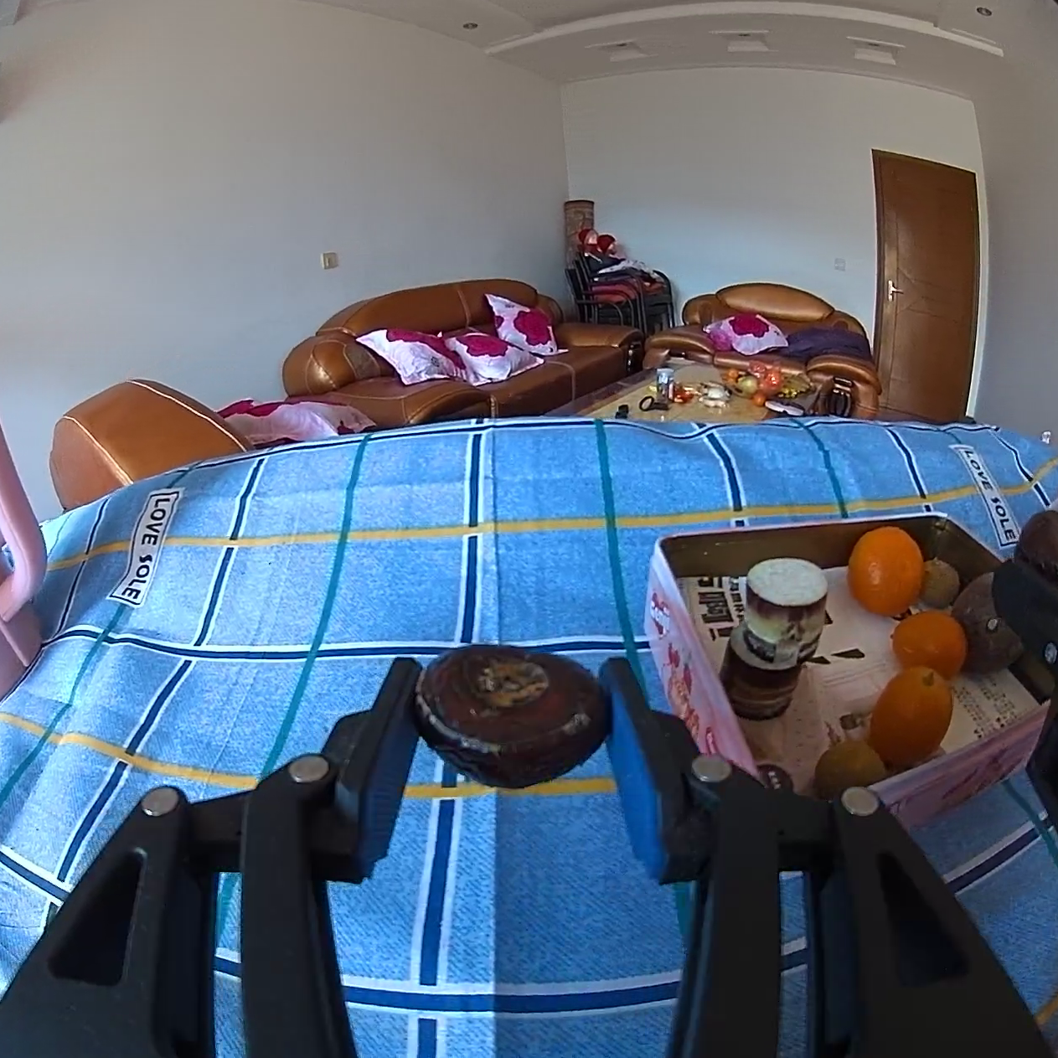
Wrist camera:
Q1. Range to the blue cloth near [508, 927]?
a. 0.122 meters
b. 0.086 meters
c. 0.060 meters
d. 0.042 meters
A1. a

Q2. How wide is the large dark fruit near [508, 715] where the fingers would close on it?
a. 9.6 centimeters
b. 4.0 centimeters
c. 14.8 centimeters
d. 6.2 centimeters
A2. b

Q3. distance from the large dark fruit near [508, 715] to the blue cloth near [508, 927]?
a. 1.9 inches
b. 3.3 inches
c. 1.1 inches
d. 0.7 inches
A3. b

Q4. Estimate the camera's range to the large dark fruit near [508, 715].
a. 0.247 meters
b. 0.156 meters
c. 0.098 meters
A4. c

